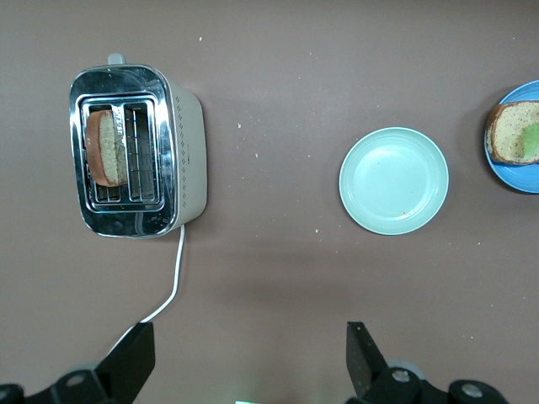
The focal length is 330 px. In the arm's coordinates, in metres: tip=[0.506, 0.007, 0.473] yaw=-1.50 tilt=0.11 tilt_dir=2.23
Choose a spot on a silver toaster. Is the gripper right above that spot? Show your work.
Silver toaster: pixel (156, 114)
Going straight down, the gripper lands at: (289, 201)
Offset right in the picture ≈ -0.175 m
Offset up in the picture ≈ 0.148 m
Picture right, in the arm's axes = (cos(yaw), sin(yaw)) = (cos(-1.50), sin(-1.50)) = (0.071, -0.997)
Picture up, in the arm's axes = (-sin(yaw), cos(yaw)) = (0.997, 0.071)
Move = offset right * picture right + offset up * picture up = -0.175 * (0.071, -0.997) + 0.148 * (0.997, 0.071) = (0.135, 0.185) m
Goal = tip + move = (0.506, 0.007) + (0.135, 0.185) = (0.641, 0.192) m
Distance to move = sqrt(0.135^2 + 0.185^2) = 0.229 m
Lined up (within 0.02 m)? 0.229 >= 0.02, so no
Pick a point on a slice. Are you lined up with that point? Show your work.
Slice: pixel (105, 151)
Going straight down, the gripper lands at: (289, 201)
Offset right in the picture ≈ -0.233 m
Offset up in the picture ≈ 0.098 m
Picture right, in the arm's axes = (cos(yaw), sin(yaw)) = (cos(-1.50), sin(-1.50)) = (0.071, -0.997)
Picture up, in the arm's axes = (-sin(yaw), cos(yaw)) = (0.997, 0.071)
Move = offset right * picture right + offset up * picture up = -0.233 * (0.071, -0.997) + 0.098 * (0.997, 0.071) = (0.081, 0.239) m
Goal = tip + move = (0.506, 0.007) + (0.081, 0.239) = (0.587, 0.246) m
Distance to move = sqrt(0.081^2 + 0.239^2) = 0.252 m
Lined up (within 0.02 m)? 0.252 >= 0.02, so no
